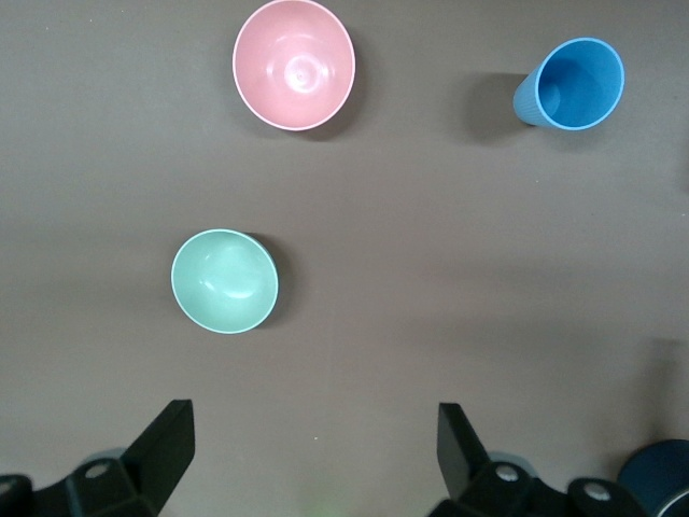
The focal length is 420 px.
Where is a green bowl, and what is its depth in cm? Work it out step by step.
Location: (223, 280)
Edges: (171, 281), (278, 281)
Span in pixels = 278 − 171 = 107 px
True span ≈ 13.3 cm
Distance from the camera = focal length × true span / span in pixels = 420 × 13.3 / 107 = 52.2 cm
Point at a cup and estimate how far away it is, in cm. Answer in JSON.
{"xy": [575, 85], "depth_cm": 45.8}
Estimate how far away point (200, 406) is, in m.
0.621
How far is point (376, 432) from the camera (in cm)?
61.4
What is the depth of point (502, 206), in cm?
52.8
